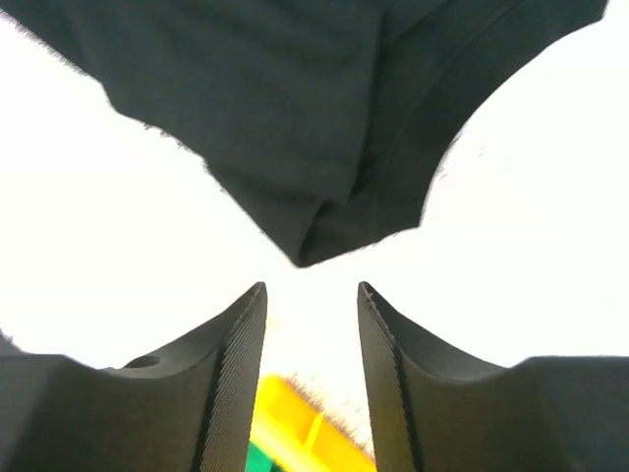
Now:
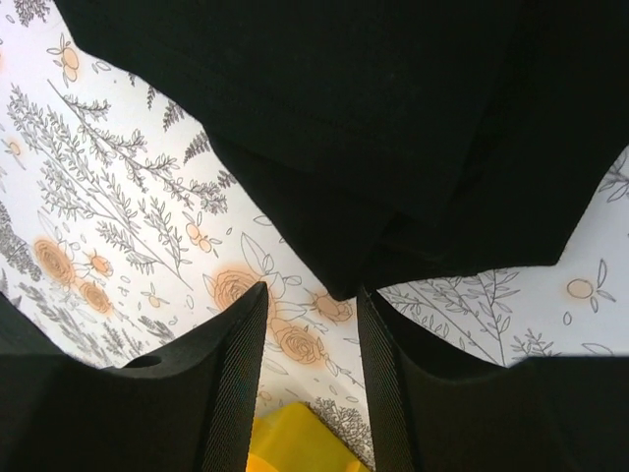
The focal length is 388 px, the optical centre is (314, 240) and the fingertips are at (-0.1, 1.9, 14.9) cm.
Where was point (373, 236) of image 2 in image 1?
[314, 218]
